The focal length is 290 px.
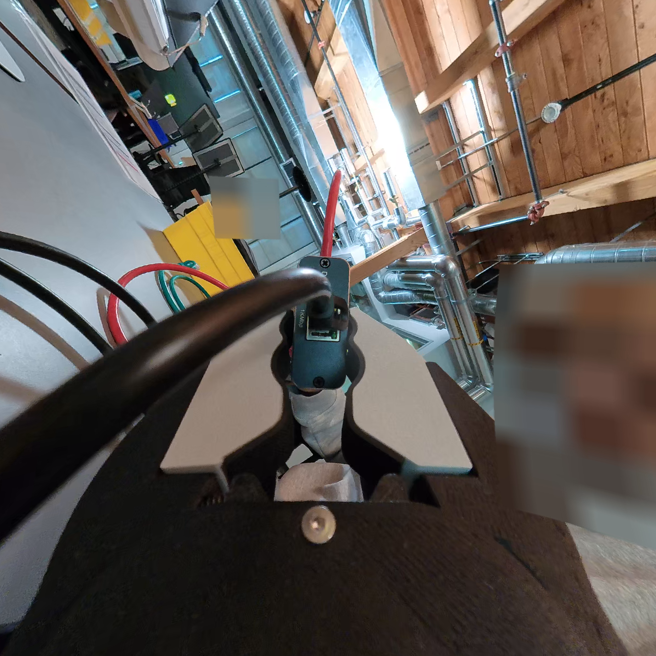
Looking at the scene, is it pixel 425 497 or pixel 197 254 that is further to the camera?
pixel 197 254

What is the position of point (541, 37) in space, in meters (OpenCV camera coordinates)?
(1.514, -2.068, 2.071)

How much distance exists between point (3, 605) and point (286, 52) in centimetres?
568.9

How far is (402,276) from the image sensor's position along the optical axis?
11.878 ft

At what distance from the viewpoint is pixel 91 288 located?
0.190 m

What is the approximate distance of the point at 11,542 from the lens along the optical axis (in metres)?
0.078

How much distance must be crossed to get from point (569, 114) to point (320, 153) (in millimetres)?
3416

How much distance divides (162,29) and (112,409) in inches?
16.25

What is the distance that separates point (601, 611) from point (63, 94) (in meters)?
0.682

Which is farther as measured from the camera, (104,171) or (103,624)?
(104,171)

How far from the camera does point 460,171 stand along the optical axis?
3267mm

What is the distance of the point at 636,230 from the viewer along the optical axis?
220.2 cm

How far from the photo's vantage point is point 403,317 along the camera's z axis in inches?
191.91

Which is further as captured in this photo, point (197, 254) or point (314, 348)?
point (197, 254)

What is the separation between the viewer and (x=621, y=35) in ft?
5.768

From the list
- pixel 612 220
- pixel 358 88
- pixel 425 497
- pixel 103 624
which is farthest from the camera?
pixel 358 88

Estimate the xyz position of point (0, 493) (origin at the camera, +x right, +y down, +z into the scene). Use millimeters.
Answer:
(-35, 18, 30)

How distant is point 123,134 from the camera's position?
2.870 m

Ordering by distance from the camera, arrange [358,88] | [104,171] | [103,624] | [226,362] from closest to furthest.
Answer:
[103,624]
[226,362]
[104,171]
[358,88]

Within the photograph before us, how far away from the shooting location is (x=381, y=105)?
257.1 cm

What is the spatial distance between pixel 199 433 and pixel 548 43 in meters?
3.254

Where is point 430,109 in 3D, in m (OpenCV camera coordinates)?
(1.080, -2.311, 3.056)

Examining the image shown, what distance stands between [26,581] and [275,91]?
6198 millimetres
